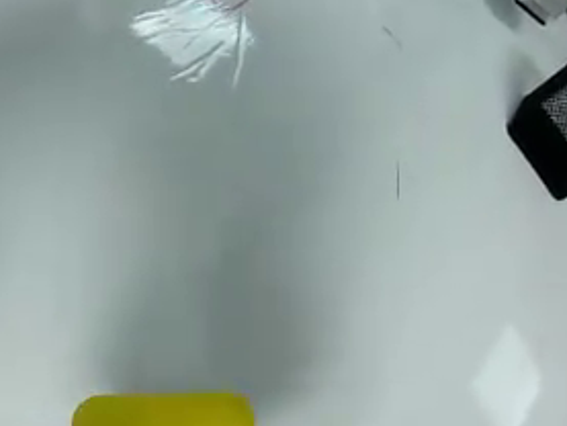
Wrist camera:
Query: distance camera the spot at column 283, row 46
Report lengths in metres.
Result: 0.257 m
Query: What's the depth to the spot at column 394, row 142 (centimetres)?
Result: 25.5 cm
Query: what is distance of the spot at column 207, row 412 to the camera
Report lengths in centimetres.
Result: 9.9 cm
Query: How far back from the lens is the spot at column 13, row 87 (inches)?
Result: 7.8 in
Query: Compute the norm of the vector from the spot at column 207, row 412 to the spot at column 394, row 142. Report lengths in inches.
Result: 7.9 in
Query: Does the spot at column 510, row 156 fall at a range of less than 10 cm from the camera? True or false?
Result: false
